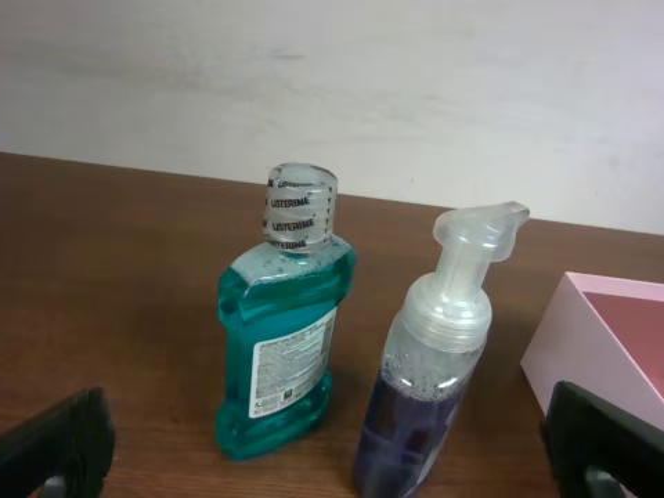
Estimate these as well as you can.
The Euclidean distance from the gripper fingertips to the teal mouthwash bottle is 4.4 in.
